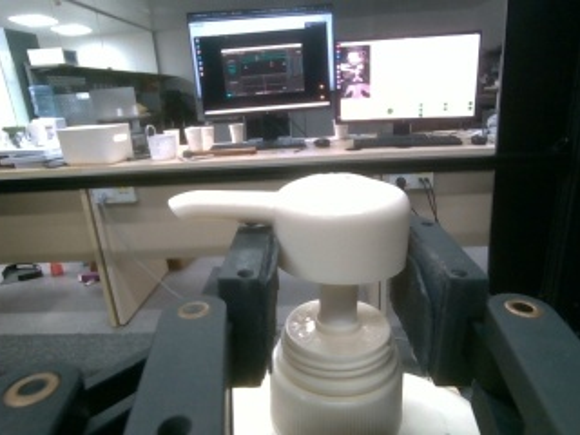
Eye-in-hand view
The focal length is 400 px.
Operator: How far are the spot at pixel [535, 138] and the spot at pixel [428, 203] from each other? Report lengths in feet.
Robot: roughly 1.7 feet
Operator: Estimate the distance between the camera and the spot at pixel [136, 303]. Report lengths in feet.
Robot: The spot at pixel [136, 303] sits about 6.4 feet away.
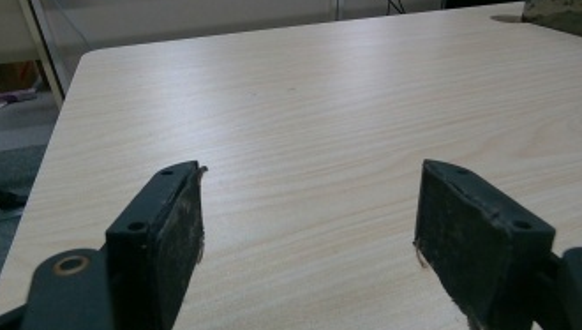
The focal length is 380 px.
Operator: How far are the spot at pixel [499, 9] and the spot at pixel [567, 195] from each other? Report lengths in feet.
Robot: roughly 1.6 feet
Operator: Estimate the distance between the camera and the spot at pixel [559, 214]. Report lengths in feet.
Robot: The spot at pixel [559, 214] sits about 0.7 feet away.
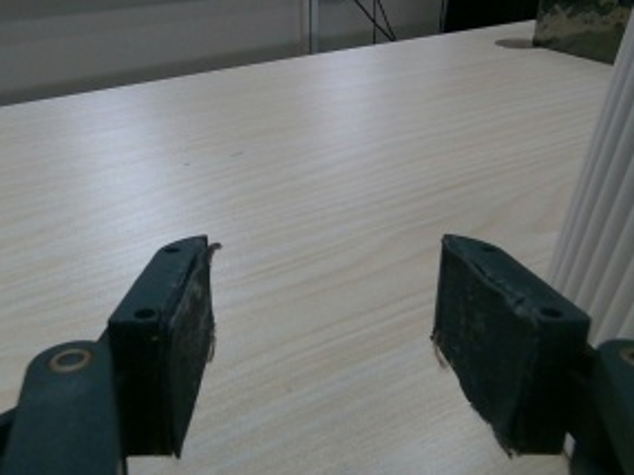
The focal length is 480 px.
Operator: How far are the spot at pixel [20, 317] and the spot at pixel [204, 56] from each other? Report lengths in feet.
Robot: roughly 4.9 feet
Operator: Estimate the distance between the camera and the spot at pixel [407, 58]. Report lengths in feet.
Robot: The spot at pixel [407, 58] sits about 1.6 feet away.
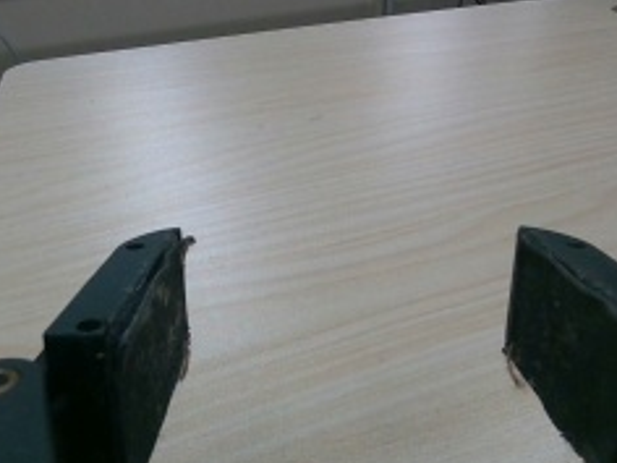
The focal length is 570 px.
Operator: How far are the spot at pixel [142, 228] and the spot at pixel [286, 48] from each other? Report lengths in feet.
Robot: roughly 0.8 feet
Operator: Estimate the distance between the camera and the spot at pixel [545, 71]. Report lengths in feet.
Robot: The spot at pixel [545, 71] sits about 1.3 feet away.
